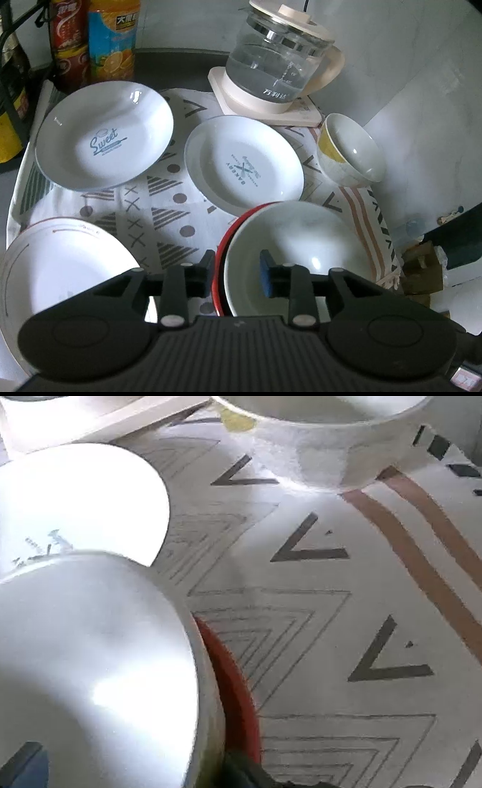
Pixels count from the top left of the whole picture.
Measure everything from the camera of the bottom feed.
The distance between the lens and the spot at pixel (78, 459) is 36 centimeters.
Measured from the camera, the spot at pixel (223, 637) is 29 centimeters away.
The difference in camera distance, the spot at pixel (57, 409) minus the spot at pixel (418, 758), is 13 centimeters.
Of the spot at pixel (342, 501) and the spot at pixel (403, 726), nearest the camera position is the spot at pixel (403, 726).
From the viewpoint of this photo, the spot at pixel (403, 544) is 32 centimeters away.
